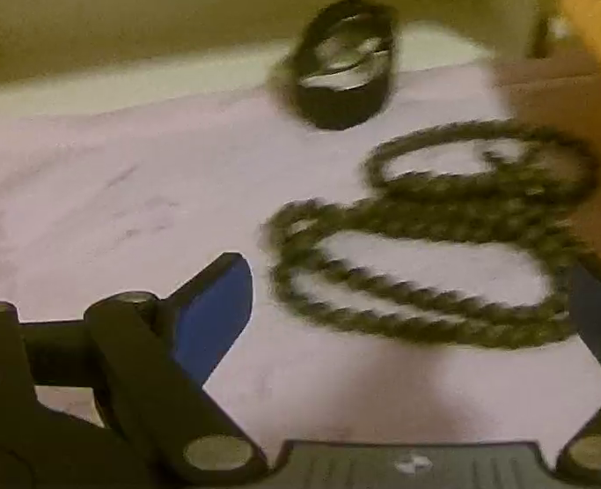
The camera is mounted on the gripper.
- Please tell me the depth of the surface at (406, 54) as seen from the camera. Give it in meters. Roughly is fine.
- about 0.33 m
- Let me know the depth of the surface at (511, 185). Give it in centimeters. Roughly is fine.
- about 24 cm
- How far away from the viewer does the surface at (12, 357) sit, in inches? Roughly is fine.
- about 3 in
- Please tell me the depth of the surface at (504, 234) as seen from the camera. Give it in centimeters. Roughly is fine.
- about 23 cm
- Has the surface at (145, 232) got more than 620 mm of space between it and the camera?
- no
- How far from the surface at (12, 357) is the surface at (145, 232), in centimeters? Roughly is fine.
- about 17 cm
